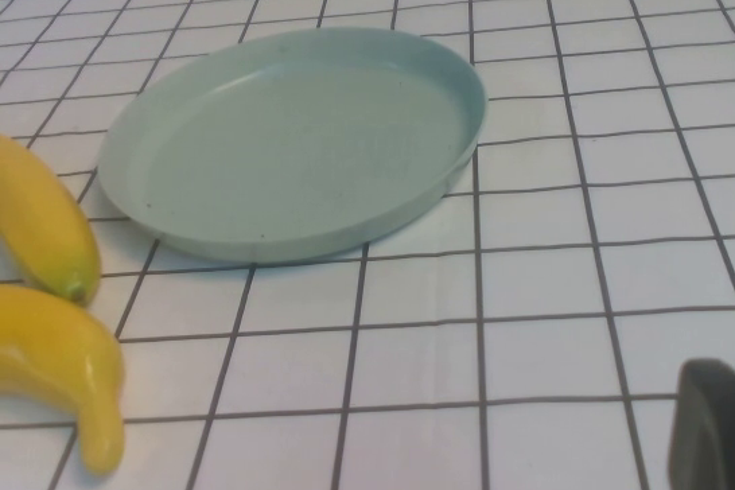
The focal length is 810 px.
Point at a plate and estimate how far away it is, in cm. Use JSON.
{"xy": [291, 146], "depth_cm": 39.5}
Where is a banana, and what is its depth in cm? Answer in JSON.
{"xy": [46, 233], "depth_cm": 32.3}
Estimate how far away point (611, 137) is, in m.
0.374
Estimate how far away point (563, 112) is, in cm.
39.4
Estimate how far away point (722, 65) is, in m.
0.408
